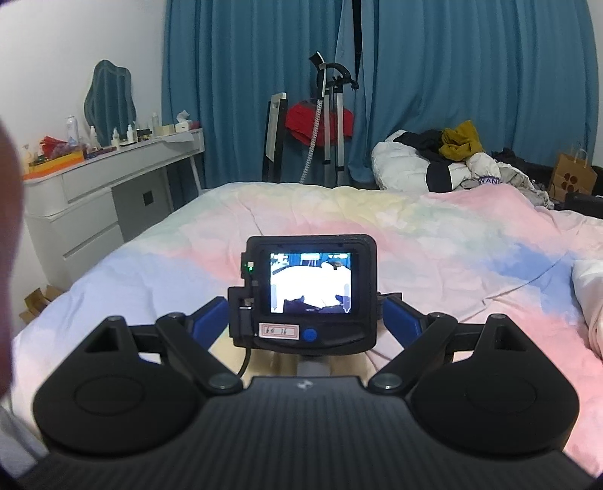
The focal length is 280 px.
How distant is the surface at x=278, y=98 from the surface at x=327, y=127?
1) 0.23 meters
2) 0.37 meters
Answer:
2) 0.37 meters
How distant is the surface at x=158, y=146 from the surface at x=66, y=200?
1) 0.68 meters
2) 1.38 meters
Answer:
1) 0.68 meters
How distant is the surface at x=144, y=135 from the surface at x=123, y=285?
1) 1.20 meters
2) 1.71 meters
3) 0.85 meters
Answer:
2) 1.71 meters
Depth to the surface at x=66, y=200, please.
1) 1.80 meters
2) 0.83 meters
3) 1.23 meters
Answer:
2) 0.83 meters
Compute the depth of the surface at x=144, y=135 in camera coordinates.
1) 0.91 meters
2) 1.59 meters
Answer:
2) 1.59 meters
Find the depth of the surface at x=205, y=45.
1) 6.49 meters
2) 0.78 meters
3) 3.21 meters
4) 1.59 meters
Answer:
4) 1.59 meters
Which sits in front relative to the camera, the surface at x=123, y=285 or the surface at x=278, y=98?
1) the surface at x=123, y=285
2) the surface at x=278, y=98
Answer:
1) the surface at x=123, y=285
